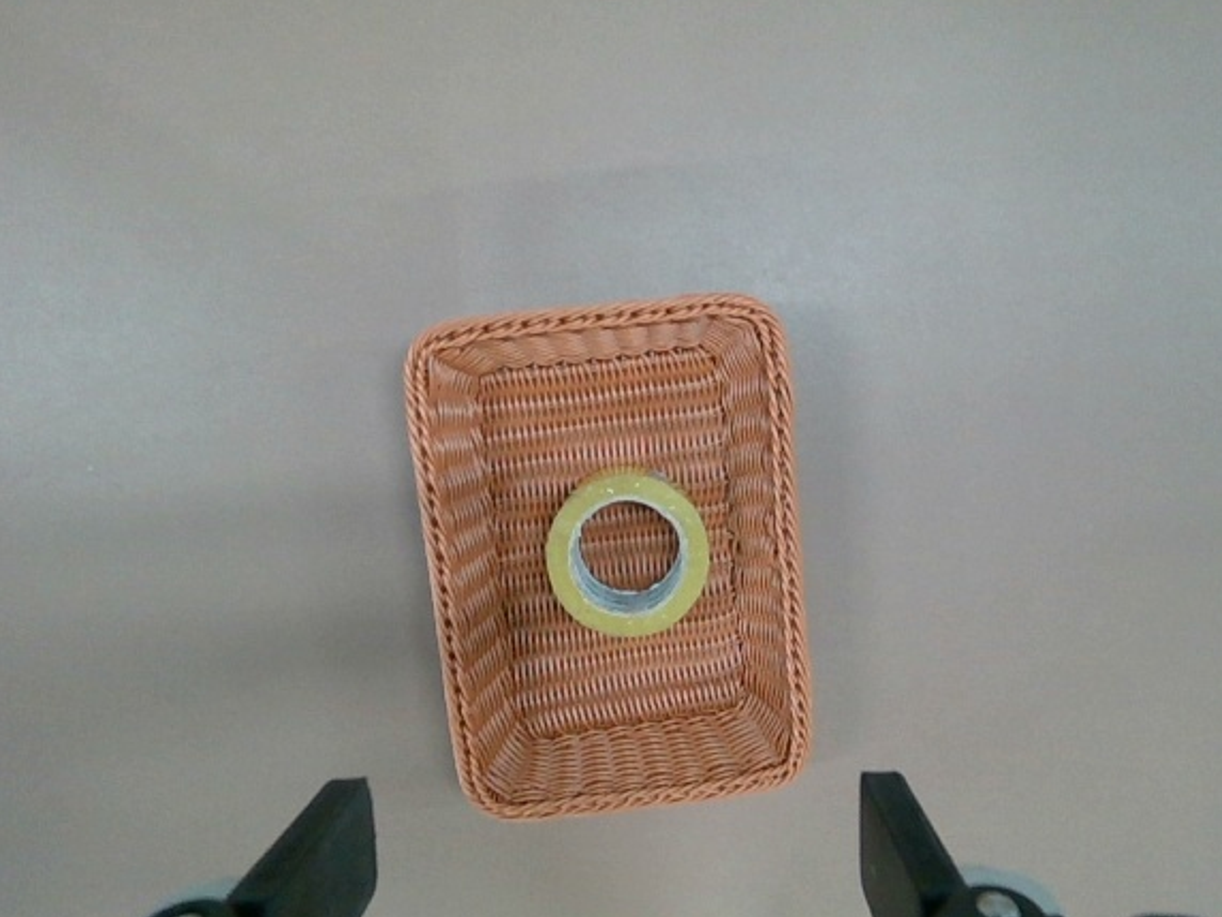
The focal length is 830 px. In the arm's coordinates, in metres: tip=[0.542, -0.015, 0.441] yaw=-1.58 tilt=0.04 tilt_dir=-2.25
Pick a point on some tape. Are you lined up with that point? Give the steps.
Tape: pixel (616, 612)
Where the gripper would land: (632, 496)
Error right in the picture ≈ -0.013 m
Error up in the picture ≈ -0.080 m
Picture right, in the arm's axes = (cos(yaw), sin(yaw)) = (cos(-1.58), sin(-1.58)) = (-0.009, -1.000)
Picture up, in the arm's axes = (-sin(yaw), cos(yaw)) = (1.000, -0.009)
Move = error right × picture right + error up × picture up = -0.013 × (-0.009, -1.000) + (-0.080) × (1.000, -0.009) = (-0.080, 0.014) m
Target = tip + move = (0.542, -0.015) + (-0.080, 0.014) = (0.462, -0.001) m
Distance to move = √((-0.080)² + 0.014²) = 0.081 m
Lined up (within 0.02 m)? 0.081 ≥ 0.02, so no
